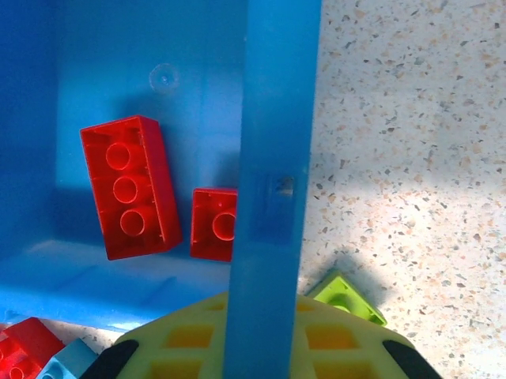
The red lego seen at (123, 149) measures 0.036 metres across.
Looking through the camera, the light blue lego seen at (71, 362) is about 0.171 metres away.
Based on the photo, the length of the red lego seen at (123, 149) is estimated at 0.065 metres.
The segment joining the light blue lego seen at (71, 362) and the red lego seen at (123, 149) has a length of 0.124 metres.
